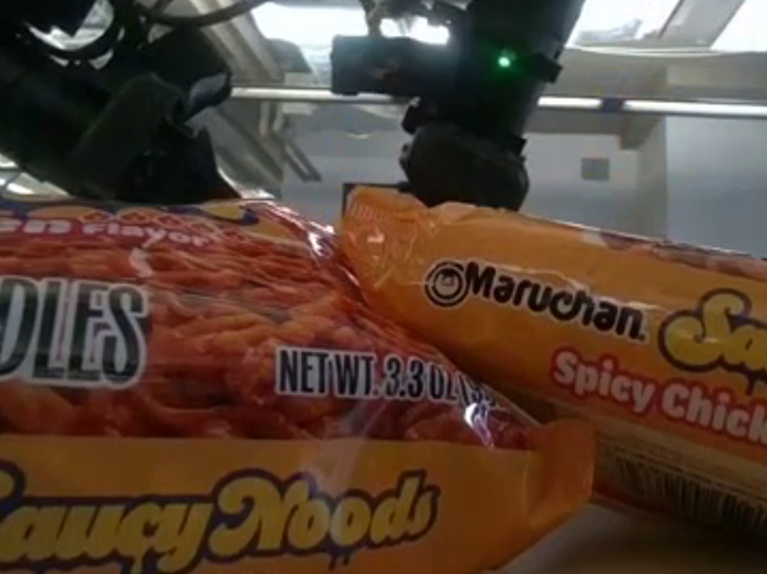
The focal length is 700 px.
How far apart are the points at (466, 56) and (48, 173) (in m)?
0.22
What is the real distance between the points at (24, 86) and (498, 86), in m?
0.23
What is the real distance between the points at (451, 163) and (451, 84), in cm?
7.9
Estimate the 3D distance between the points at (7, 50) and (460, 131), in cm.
23.3
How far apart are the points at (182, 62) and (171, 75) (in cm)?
7.4
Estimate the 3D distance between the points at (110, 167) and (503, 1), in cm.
19.7
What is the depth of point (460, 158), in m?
0.30
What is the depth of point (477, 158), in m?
0.30
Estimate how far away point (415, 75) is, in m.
0.35
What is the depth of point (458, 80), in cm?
35.8
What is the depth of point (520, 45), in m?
0.35
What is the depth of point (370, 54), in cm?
33.3
